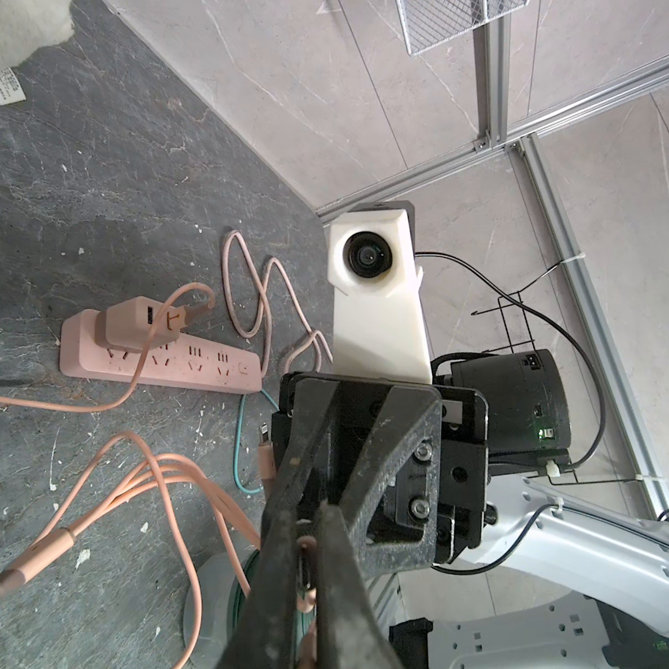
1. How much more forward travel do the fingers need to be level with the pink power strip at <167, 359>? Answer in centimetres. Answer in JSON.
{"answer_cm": 21.9}
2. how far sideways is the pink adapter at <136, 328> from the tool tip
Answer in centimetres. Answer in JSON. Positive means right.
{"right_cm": -11.7}
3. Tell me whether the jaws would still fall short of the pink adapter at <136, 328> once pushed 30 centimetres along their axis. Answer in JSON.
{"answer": false}
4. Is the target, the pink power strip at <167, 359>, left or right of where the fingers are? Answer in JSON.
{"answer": "left"}
